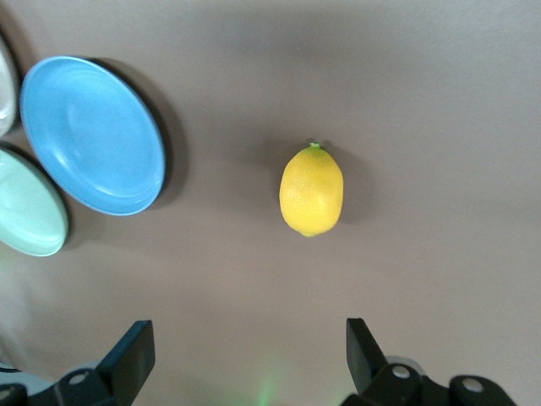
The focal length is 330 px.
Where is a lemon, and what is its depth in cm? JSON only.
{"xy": [313, 179], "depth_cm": 29.7}
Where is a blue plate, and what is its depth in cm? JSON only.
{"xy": [93, 133], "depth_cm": 40.8}
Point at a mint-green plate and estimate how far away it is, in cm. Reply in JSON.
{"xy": [32, 209], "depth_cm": 51.9}
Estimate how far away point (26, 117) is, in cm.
40.3
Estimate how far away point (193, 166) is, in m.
0.396
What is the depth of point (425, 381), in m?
0.104
